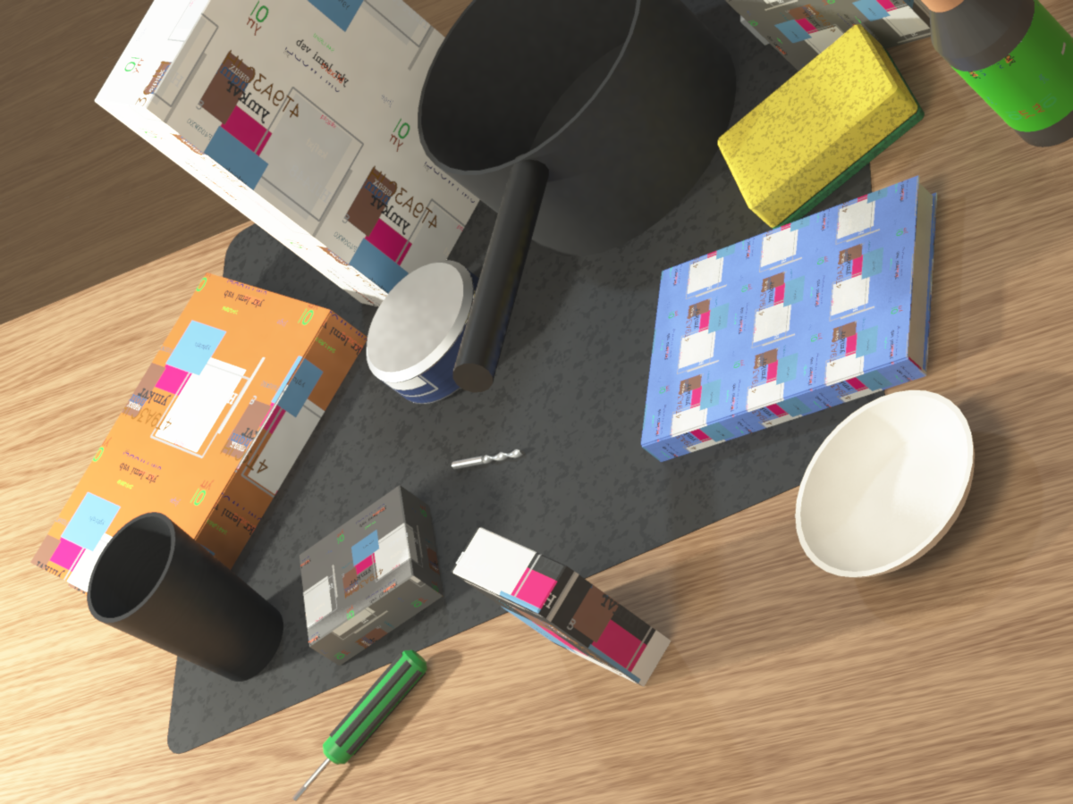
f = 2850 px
what is distance of the bowl located at x=885, y=485 to the camera
Roughly is fine. Reply in plain English.
=> Approximately 1.4 meters.
How far is the screwdriver located at x=370, y=712 to the box located at x=561, y=606? Roughly is fine. Reply in plain English.
=> Straight line: 0.2 meters.
What is the depth value of the screwdriver located at x=370, y=712? Roughly is fine. Reply in plain English.
=> Depth: 1.6 meters.
How far back from the lens is the box located at x=561, y=606? Roughly is fine. Reply in plain English.
=> Roughly 1.4 meters.
Tell which is farther away: the spot at pixel x=338, y=166 or the spot at pixel x=673, y=724. Reply in plain English.
=> The spot at pixel x=338, y=166 is further.
How much more remote from the camera is the spot at pixel x=223, y=210 than the spot at pixel x=511, y=484? Roughly is fine. Reply in plain English.
=> About 1.9 meters further away.
Need depth of the spot at pixel x=80, y=489 from the camera. Roughly is fine. Reply in plain English.
=> I'd estimate 1.9 meters.
